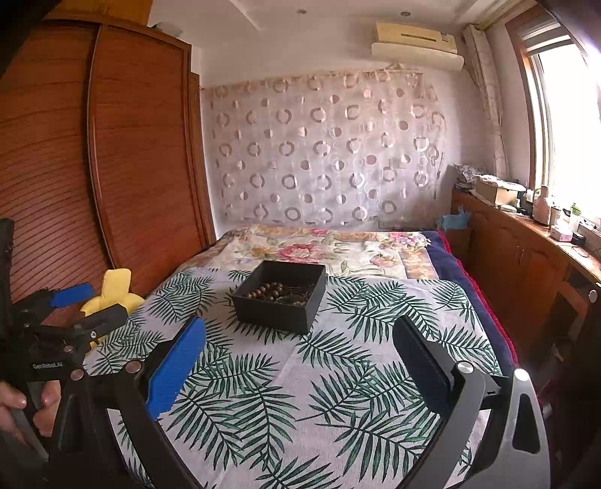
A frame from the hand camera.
Q: Depth to pixel (x=245, y=210), please. Use m. A rough figure will do. Just the number.
A: 2.3
Q: Hey, which is nearer the camera, pixel (x=196, y=331) or pixel (x=384, y=141)?
A: pixel (x=196, y=331)
Q: What's the depth of pixel (x=184, y=199) in this frame in m? A rough figure will do. Just the number.
A: 1.2
Q: Can you tell me which is farther away, pixel (x=398, y=260) or pixel (x=138, y=338)?
A: pixel (x=398, y=260)
Q: Estimate the distance between the camera and pixel (x=409, y=239). Use m. A rough figure will do. Just the number.
A: 1.3
